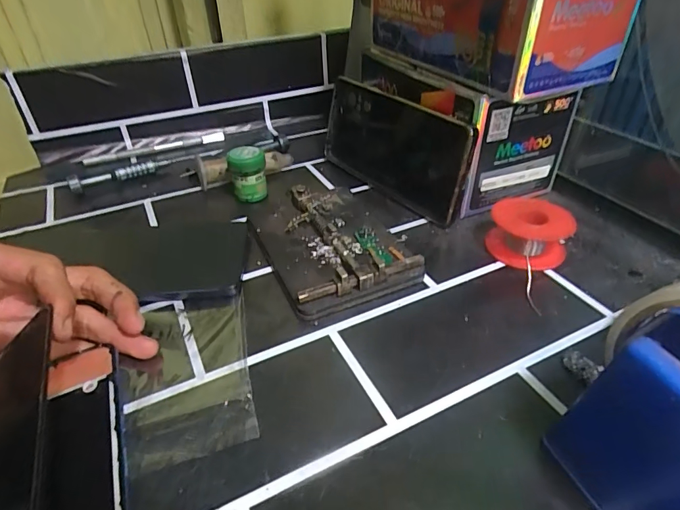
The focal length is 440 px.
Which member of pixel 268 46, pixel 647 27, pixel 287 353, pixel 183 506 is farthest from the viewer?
pixel 268 46

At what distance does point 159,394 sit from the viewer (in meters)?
0.224

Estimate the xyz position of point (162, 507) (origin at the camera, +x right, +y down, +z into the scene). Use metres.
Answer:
(-0.074, 0.105, 0.183)

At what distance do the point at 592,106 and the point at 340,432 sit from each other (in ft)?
1.023

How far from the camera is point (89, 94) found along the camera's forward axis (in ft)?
1.376

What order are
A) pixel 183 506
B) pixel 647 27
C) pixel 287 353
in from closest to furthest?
pixel 183 506 < pixel 287 353 < pixel 647 27

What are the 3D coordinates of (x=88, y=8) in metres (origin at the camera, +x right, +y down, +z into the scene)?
(-0.471, -0.461, 0.824)

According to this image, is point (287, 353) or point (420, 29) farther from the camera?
point (420, 29)

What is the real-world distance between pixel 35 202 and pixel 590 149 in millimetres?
491

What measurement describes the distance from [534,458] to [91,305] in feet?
0.798

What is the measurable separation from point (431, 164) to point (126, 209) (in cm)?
30.0

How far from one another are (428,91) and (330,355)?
0.718ft

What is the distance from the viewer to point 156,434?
0.684 feet

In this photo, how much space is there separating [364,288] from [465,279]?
2.81 inches

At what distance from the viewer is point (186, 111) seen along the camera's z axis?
0.465m

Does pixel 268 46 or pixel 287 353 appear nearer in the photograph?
pixel 287 353

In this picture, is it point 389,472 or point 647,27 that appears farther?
point 647,27

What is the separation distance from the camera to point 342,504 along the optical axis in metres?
0.181

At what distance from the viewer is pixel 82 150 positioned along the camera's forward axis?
1.428ft

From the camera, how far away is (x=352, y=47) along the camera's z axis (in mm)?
455

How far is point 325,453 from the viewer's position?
0.199 metres

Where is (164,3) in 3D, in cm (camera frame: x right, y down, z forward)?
(-31.8, -45.6, 79.8)

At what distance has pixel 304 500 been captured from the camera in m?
0.183
